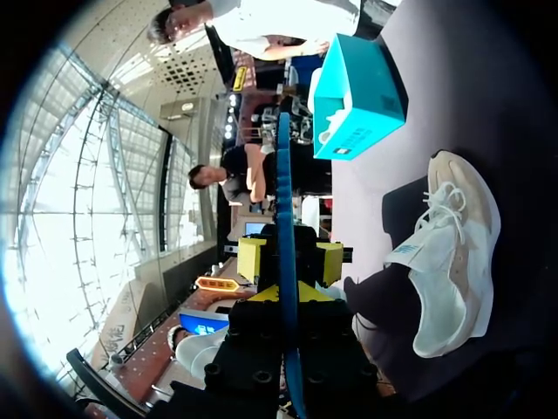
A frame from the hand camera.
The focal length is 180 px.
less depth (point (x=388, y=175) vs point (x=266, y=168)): point (x=388, y=175)
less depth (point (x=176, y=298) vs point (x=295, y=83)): point (x=295, y=83)
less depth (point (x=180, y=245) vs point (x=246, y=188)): point (x=246, y=188)
